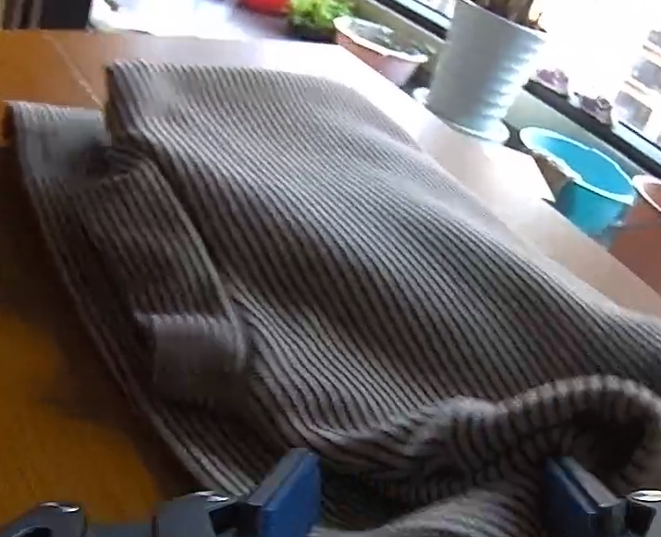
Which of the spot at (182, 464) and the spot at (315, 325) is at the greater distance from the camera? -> That's the spot at (315, 325).
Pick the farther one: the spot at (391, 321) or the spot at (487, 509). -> That would be the spot at (391, 321).
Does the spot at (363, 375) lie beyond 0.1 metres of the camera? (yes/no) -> yes
